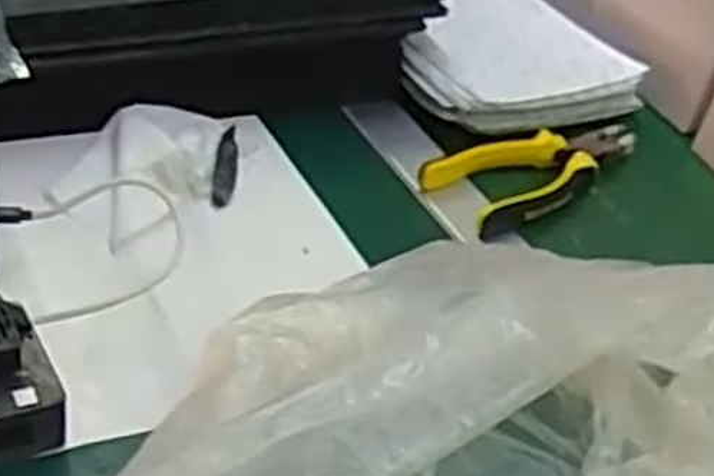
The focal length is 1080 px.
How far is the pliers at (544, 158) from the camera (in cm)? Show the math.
Opposite edges: (421, 195), (633, 130)
True size across the line of sight ~ 14.2 cm
Size in pixels = sqrt((633 - 421)**2 + (195 - 130)**2) = 222 px
Distance from the camera = focal length * true size / size in pixels = 1080 * 14.2 / 222 = 69.1 cm
